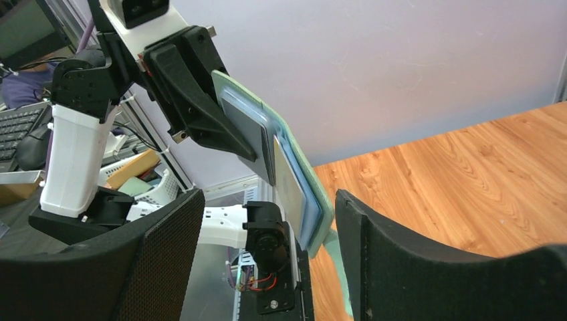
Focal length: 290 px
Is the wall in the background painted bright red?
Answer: No, the wall is a pale, greyish colour.
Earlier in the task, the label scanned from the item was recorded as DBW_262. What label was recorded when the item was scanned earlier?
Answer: The recorded label was DBW_262.
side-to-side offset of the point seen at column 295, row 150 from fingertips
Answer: The sideways correction needed to align the end effector with the point seen at column 295, row 150 is 15 millimeters right.
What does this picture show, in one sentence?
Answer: It shows a wrist-camera view of a black and white robot arm gripping a flat, layered object near a wood-grain surface.
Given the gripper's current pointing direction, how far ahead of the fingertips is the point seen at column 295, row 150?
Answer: Only counting the approach direction, the point seen at column 295, row 150 is forward of the fingertip plane by 47 millimeters.
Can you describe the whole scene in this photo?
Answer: A black and white robot arm is holding a flat, layered item with pale green and blue-grey parts above a wood-grain surface. Two dark, textured gripper fingers reach in from the bottom of the view. On the left there is a cluttered area with a keyboard and assorted items, and a plain pale wall stands behind.
